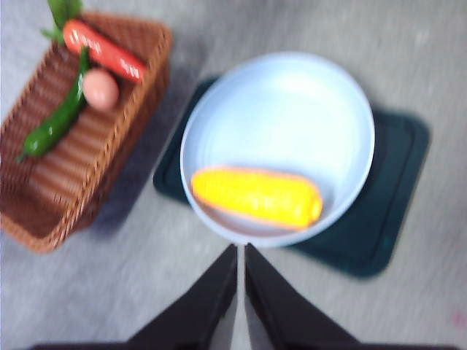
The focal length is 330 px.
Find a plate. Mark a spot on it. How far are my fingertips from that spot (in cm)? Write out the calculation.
Where the fingertips would meet: at (241, 252), depth ≈ 12.3 cm
Plate: at (287, 112), depth ≈ 37.0 cm
Forward = object depth - fingertip depth = 37.0 - 12.3 = 24.7 cm
Right of the fingertips ≈ 5.4 cm
Down from the fingertips ≈ -9.9 cm
Distance = √(forward² + right² + down²) = √(24.7² + 5.4² + (-9.9)²) = 27.2 cm
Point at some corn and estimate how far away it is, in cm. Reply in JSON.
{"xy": [281, 200], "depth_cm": 29.6}
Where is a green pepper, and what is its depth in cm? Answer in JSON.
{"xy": [47, 134], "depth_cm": 41.7}
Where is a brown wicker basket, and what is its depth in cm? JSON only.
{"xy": [52, 195], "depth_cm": 41.8}
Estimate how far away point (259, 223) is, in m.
0.325
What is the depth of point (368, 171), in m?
0.293
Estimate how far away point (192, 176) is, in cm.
36.1
